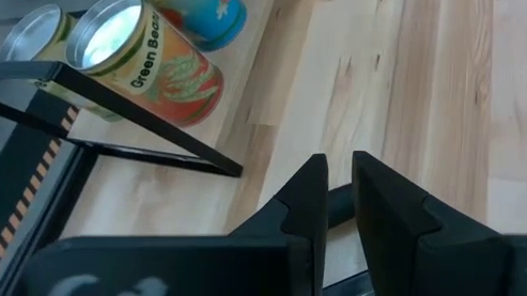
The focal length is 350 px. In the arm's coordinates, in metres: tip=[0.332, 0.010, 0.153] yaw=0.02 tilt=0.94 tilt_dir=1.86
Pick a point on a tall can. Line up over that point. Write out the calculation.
Tall can: at (35, 41)
Spot straight below the gripper: (403, 249)
Offset right in the image: about -0.250 m
Offset up in the image: about 0.147 m
Image right, in the arm's axes = (cos(yaw), sin(yaw)) = (cos(0.02), sin(0.02)) = (1.000, 0.020)
Image up, in the arm's axes = (-sin(yaw), cos(yaw)) = (-0.020, 1.000)
Move = offset right * image right + offset up * image up = -0.250 * (1.000, 0.020) + 0.147 * (-0.020, 1.000) = (-0.253, 0.142) m
New position = tip + move = (0.332, 0.010) + (-0.253, 0.142) = (0.079, 0.152) m
Length of the move = sqrt((-0.253)^2 + 0.142^2) = 0.290 m
Already lined up (within 0.02 m)? 0.290 >= 0.02, so no
